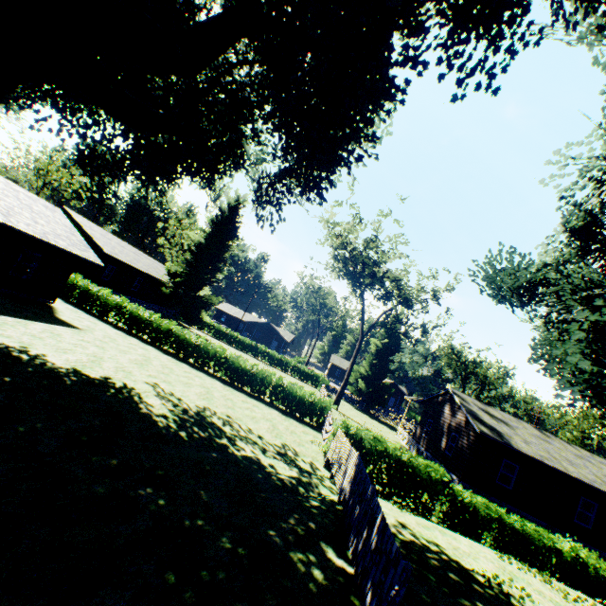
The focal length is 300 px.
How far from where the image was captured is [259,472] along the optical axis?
29.6ft

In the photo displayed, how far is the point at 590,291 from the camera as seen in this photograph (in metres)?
14.0

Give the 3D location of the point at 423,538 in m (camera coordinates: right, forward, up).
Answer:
(3.27, 8.20, -6.37)

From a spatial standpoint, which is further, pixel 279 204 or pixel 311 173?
pixel 279 204

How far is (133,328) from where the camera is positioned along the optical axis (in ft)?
72.4

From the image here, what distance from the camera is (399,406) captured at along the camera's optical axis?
75875 mm

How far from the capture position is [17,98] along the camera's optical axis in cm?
1351

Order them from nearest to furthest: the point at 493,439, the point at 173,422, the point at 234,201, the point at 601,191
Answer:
the point at 173,422, the point at 601,191, the point at 493,439, the point at 234,201

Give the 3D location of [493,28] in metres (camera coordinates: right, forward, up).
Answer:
(4.41, 7.00, 6.33)

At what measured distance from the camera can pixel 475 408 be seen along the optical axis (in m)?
22.9

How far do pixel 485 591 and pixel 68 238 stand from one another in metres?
24.8

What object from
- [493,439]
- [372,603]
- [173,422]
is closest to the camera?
[372,603]

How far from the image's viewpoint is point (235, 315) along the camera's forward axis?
7738cm

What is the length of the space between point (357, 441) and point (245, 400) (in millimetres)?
7429

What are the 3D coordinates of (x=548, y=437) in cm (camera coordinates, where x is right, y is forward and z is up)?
(1898, 2341, -1042)

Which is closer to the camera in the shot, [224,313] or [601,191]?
[601,191]

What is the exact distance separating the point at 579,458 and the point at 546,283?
46.6ft

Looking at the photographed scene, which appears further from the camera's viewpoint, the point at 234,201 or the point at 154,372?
the point at 234,201

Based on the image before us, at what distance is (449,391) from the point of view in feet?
85.4

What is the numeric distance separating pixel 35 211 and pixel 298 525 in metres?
22.6

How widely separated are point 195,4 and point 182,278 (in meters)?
28.8

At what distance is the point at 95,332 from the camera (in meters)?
17.5

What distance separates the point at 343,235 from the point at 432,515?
2706 cm
